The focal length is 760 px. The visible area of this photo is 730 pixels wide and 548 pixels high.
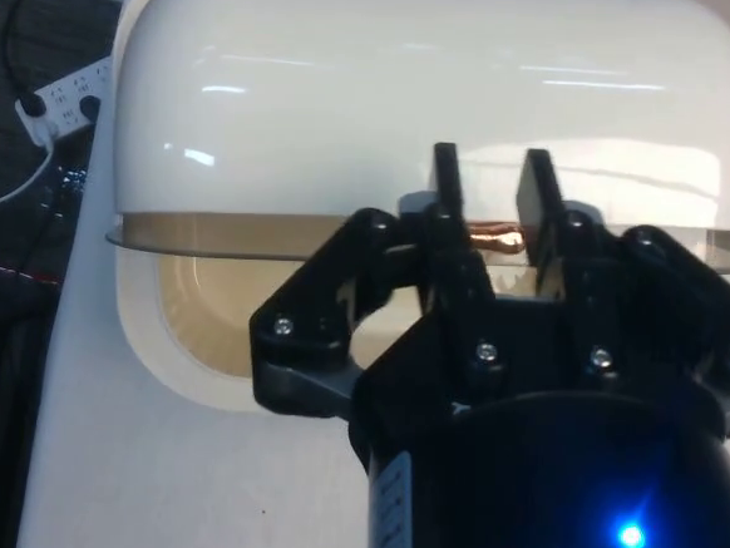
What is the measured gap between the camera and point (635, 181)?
1.023 ft

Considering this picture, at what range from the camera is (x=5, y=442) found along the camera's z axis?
4.023ft

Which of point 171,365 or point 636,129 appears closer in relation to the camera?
point 636,129

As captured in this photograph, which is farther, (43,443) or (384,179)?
(43,443)

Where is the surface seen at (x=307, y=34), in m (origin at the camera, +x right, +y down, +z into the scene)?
(-0.022, -0.094, 0.306)

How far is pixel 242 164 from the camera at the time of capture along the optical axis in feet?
0.995

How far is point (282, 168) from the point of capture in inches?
11.94

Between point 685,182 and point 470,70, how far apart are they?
99 millimetres

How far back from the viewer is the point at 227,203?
304mm

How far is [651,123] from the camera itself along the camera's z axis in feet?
1.018

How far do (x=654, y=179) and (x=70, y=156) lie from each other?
1198 mm

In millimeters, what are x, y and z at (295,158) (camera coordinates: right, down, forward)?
(-27, -46, 303)

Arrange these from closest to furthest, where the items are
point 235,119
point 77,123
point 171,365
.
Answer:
point 235,119 → point 171,365 → point 77,123

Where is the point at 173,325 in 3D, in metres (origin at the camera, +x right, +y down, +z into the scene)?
(-0.111, 0.030, 0.446)

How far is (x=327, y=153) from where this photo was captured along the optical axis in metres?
0.304

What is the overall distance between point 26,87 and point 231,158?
3.851 ft

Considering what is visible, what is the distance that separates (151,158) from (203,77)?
0.129 feet

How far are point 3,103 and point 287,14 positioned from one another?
1.188 metres

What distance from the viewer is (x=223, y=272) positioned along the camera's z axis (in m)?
0.577

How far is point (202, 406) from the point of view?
587 millimetres

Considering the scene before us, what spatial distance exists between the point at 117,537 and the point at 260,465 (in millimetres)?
123

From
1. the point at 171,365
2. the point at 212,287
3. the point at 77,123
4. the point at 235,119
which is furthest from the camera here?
the point at 77,123

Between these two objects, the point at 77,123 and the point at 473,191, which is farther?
the point at 77,123
